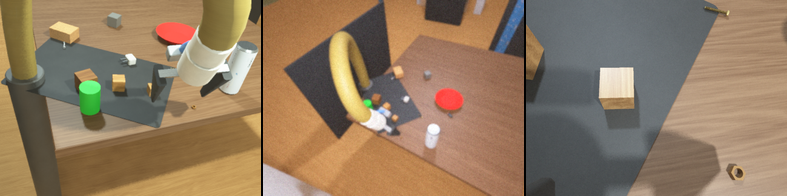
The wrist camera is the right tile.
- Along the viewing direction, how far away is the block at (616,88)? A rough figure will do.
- approx. 0.13 m
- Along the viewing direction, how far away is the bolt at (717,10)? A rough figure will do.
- approx. 0.20 m
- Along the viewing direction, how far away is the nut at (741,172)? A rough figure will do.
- approx. 0.14 m
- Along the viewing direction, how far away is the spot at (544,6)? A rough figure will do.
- approx. 0.18 m
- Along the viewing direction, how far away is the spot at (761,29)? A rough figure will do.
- approx. 0.20 m
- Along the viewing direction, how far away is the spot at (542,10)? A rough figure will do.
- approx. 0.18 m
